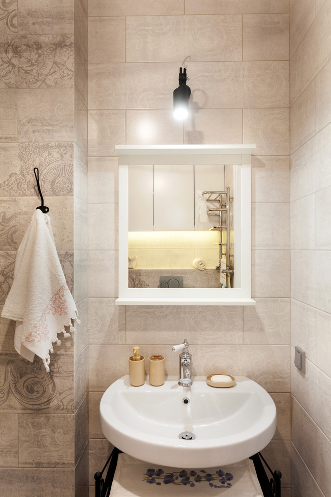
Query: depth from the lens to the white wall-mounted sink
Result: 134 centimetres.
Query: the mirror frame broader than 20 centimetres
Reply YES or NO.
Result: YES.
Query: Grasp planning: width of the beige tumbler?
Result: 6 centimetres.
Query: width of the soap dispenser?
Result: 6 centimetres.
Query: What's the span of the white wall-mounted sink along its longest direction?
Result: 64 centimetres.
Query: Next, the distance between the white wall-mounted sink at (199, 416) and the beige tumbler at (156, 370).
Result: 23 centimetres.
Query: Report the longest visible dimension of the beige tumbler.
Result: 12 centimetres.
